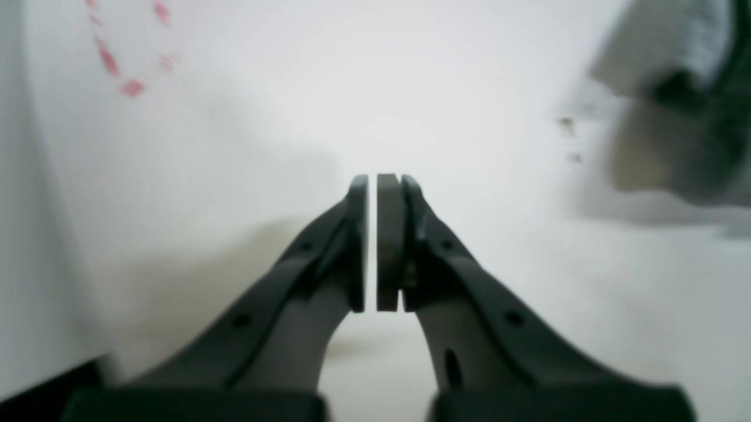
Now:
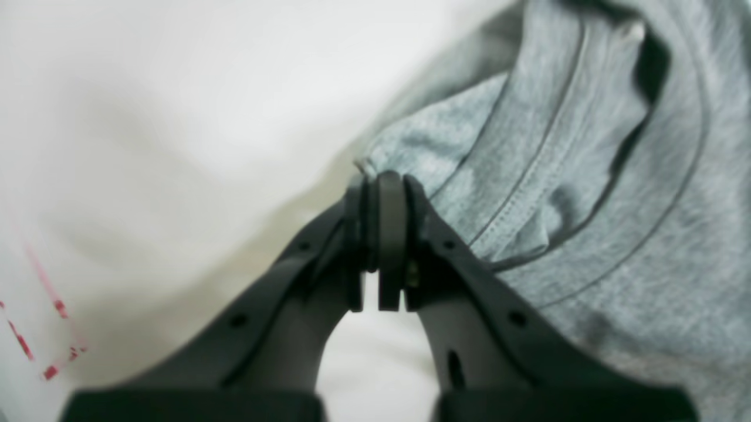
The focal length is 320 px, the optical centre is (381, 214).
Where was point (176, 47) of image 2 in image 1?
out of view
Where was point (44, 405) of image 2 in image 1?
[136, 131]
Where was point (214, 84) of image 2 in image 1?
out of view
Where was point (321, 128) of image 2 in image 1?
out of view
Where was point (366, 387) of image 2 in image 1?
[467, 101]
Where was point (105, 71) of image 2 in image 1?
out of view
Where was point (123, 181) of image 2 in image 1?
out of view
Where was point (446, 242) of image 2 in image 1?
on the gripper
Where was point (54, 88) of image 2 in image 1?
out of view
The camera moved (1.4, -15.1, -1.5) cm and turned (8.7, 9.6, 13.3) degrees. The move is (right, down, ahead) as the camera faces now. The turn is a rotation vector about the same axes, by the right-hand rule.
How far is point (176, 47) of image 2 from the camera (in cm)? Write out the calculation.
In image 1: out of view, so can't triangulate
Depth by eye ≈ 22.0 cm
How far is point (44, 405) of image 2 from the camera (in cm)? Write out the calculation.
In image 1: (136, 131)
Lens distortion: too large to triangulate
Depth by eye ≈ 28.7 cm
